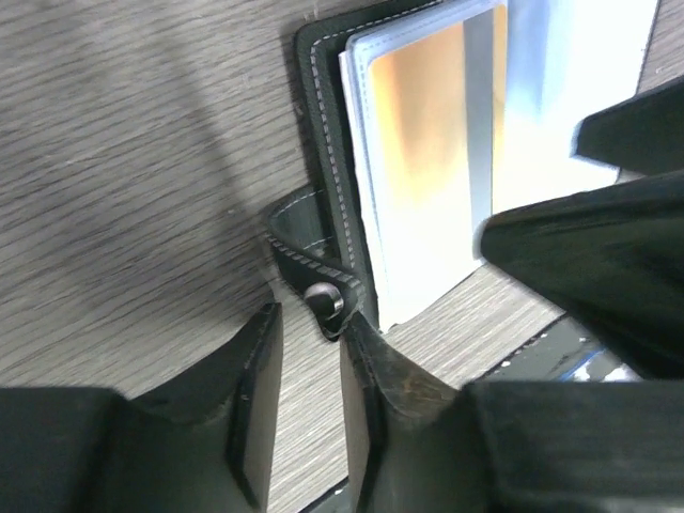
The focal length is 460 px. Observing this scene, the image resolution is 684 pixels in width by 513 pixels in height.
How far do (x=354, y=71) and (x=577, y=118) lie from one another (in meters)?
0.109

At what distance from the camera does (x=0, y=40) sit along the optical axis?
8.3 cm

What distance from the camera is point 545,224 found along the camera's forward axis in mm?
109

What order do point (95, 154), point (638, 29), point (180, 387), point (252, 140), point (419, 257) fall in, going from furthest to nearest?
point (638, 29) → point (419, 257) → point (252, 140) → point (95, 154) → point (180, 387)

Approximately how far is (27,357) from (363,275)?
98 millimetres

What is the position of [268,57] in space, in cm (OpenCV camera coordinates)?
(-1.8, -4.9, 11.3)

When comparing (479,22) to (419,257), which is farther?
(419,257)

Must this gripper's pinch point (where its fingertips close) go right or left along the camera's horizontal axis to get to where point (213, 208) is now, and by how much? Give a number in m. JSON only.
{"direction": "left", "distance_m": 0.023}

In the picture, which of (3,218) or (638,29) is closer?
(3,218)

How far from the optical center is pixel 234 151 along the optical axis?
119 mm

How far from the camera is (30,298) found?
105 millimetres

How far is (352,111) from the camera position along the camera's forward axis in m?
0.124

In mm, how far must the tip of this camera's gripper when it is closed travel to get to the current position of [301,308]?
9

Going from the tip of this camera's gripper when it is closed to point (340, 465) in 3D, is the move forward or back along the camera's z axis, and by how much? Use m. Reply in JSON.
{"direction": "forward", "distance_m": 0.065}

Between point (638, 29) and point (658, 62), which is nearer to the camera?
point (638, 29)

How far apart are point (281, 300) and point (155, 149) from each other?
0.209ft

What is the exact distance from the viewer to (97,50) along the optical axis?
0.092 metres

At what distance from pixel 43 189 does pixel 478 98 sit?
12.4cm

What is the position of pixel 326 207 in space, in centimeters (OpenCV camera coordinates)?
(-0.5, -1.5, 13.9)

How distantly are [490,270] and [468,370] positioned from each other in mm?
61

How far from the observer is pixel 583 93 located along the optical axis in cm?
17.9

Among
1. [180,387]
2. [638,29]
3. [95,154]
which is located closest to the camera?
[180,387]

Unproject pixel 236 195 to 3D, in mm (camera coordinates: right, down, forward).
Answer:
(-29, -17, 125)

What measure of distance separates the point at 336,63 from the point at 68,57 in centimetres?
6.2

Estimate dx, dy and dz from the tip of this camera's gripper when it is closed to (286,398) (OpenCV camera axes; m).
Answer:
(-0.009, 0.035, 0.024)

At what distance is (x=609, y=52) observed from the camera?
18.0 centimetres

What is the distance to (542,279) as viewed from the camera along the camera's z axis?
4.60 inches
